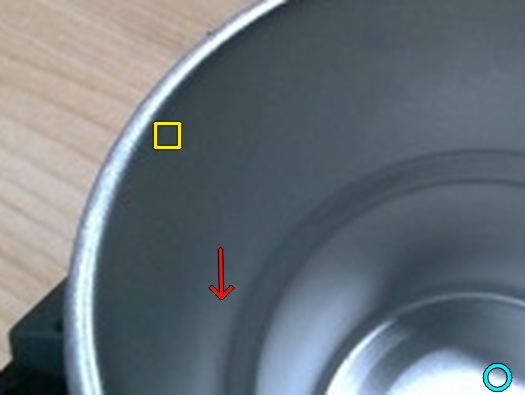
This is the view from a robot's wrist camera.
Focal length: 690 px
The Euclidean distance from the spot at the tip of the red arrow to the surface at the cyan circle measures 2 inches.
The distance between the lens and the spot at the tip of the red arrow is 3 inches.
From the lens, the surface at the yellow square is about 3 inches away.
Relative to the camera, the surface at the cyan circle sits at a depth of 4 inches.
